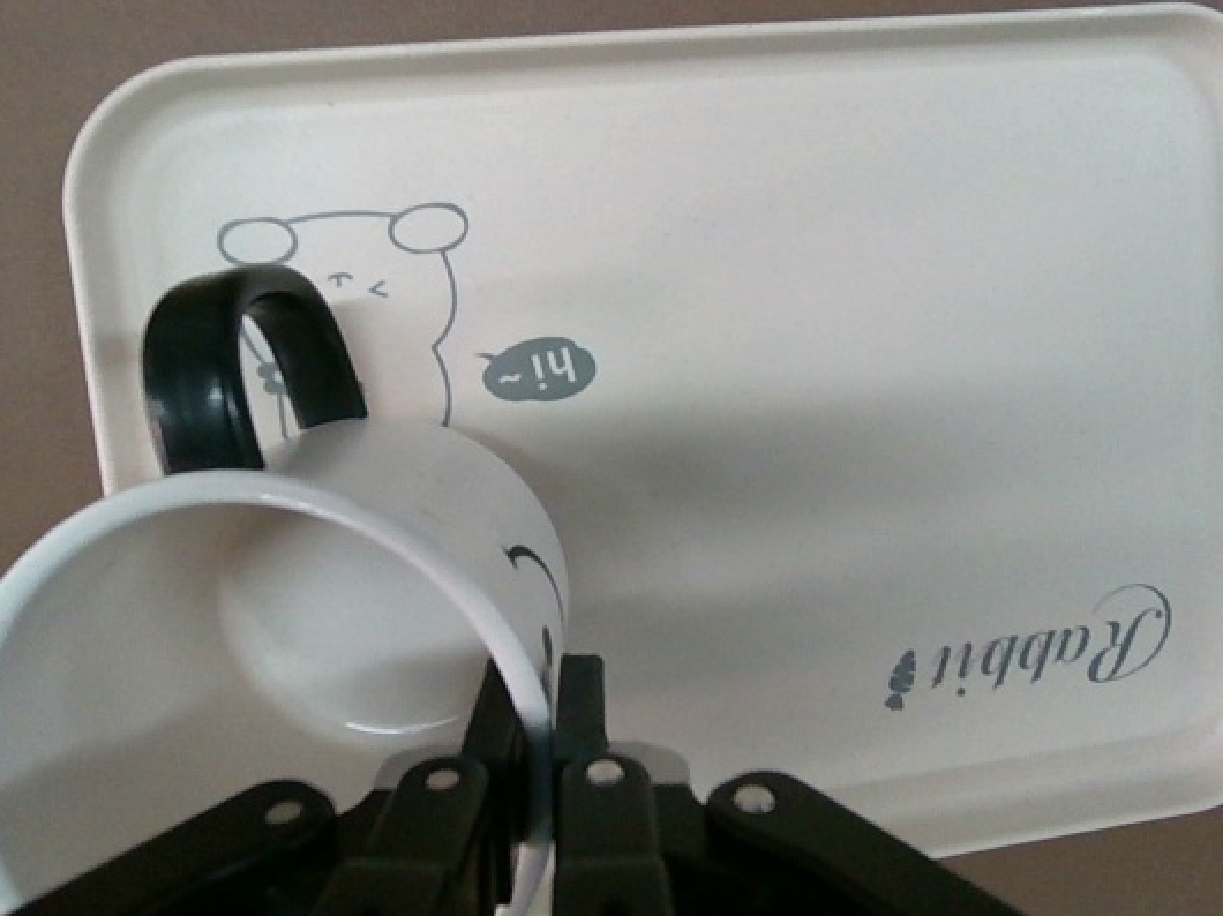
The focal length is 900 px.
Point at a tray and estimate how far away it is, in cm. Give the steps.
Pixel: (868, 338)
Endpoints: (670, 30), (708, 786)
Span in pixels = sqrt((708 - 670)^2 + (786 - 30)^2) = 757 px
Physical span ≈ 19.6 cm
Distance from the camera = focal length * physical span / span in pixels = 900 * 19.6 / 757 = 23.3 cm
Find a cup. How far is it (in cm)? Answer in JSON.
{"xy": [250, 617], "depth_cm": 20.1}
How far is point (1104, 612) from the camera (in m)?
0.250
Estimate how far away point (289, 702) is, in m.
0.204
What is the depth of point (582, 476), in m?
0.228
